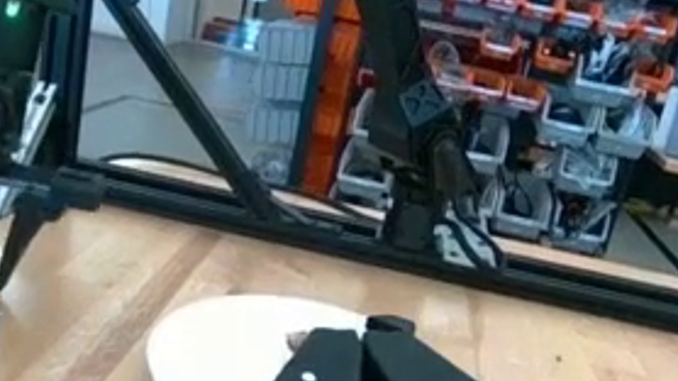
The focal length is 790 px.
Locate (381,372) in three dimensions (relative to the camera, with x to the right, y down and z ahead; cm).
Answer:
(0.4, 2.0, 8.7)

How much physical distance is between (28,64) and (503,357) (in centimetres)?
41.1

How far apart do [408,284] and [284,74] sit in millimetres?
2156

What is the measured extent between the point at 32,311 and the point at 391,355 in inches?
19.57

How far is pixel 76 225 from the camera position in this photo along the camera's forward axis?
2.307ft

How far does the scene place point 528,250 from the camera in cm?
87.5

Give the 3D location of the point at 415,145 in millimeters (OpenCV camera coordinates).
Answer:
(67, -40, 721)

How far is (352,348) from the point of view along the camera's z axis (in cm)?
9.5

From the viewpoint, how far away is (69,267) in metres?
0.613

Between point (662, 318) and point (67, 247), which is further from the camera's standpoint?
point (662, 318)

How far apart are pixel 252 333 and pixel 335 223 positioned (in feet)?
0.885

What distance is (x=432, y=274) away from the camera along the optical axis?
766mm

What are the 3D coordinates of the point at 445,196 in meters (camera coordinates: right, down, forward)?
(0.098, 0.006, 0.755)

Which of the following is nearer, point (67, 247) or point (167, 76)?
point (67, 247)

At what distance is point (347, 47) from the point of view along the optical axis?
2.629 m

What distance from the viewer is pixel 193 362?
1.614 ft

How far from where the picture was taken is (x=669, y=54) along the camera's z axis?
221.5 cm

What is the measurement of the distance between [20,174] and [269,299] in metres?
0.201

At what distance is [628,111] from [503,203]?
0.425m

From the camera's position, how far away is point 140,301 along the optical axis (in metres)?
0.582
